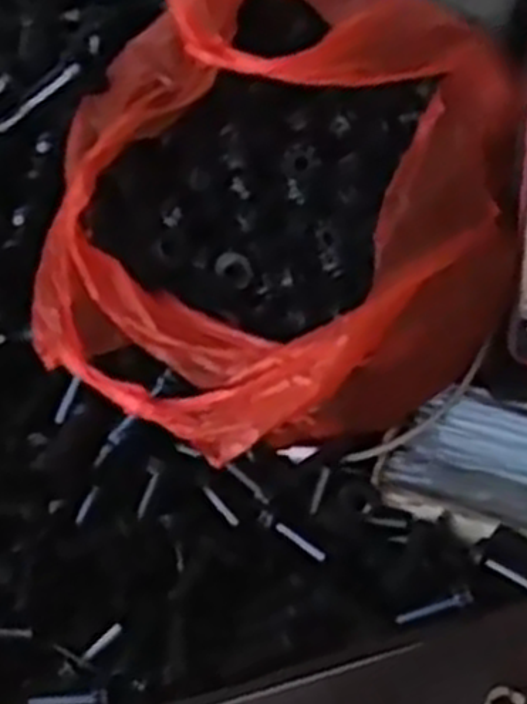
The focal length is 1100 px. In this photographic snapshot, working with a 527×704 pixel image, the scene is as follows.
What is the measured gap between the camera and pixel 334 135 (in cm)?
57.2

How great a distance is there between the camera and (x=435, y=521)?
0.52 meters

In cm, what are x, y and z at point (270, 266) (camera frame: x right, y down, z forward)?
(0.4, -4.0, 54.4)

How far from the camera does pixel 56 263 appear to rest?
20.60 inches

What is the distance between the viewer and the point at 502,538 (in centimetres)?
50.7

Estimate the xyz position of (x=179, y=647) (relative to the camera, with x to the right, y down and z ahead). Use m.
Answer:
(-0.037, 0.131, 0.478)

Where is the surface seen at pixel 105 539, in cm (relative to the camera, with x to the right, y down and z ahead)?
(-7.2, 8.6, 50.2)

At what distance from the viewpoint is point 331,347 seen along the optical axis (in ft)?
1.59

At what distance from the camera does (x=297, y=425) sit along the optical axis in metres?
0.54

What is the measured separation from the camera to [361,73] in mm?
525

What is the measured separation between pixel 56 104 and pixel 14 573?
251mm

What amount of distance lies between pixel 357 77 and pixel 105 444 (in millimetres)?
207

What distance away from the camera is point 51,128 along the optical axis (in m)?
0.60

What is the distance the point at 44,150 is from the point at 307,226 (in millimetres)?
152

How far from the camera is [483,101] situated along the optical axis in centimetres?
53.8

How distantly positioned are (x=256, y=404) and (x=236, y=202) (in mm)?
112

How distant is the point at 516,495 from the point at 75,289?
23.4 centimetres
